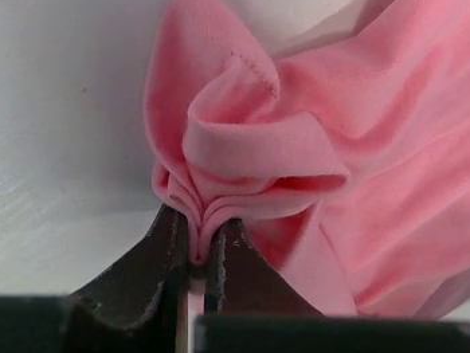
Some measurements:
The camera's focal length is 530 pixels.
Would lining up on the pink fabric at (411, 157) mean heading right?
Answer: yes
How far forward of the tool tip is the pink fabric at (411, 157), along the tool axis (millimeters)? Number only.
Answer: 28
